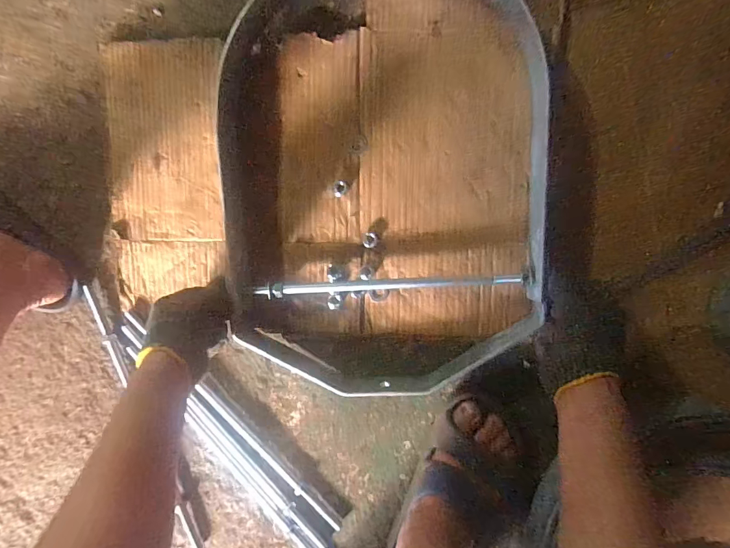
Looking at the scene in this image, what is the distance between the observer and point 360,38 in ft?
1.571

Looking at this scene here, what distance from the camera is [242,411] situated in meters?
0.576

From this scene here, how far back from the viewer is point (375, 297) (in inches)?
20.38

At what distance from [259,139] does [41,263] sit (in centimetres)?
34.8

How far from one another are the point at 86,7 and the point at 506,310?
691 mm

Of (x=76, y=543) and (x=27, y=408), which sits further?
(x=27, y=408)

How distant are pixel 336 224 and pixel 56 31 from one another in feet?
1.576

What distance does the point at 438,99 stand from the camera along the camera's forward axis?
480mm

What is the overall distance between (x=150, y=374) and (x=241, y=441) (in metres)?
0.260

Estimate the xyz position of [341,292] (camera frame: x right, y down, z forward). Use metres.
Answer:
(-0.031, 0.024, 0.518)

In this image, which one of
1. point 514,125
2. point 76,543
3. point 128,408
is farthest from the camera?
point 514,125

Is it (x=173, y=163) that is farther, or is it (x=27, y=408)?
(x=27, y=408)

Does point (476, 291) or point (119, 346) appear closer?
point (476, 291)

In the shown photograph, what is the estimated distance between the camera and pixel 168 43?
522mm

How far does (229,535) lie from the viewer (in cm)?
60.5

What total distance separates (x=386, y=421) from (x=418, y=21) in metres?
0.514

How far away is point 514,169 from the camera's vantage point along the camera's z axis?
1.572 feet

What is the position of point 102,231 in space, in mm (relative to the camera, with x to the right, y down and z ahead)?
(-383, -62, 576)

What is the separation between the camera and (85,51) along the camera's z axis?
543 mm

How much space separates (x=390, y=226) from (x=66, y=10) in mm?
538

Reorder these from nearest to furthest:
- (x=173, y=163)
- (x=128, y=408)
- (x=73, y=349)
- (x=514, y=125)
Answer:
1. (x=128, y=408)
2. (x=514, y=125)
3. (x=173, y=163)
4. (x=73, y=349)

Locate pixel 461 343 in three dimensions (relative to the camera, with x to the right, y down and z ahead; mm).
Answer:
(125, 91, 514)

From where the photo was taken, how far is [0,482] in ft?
2.096
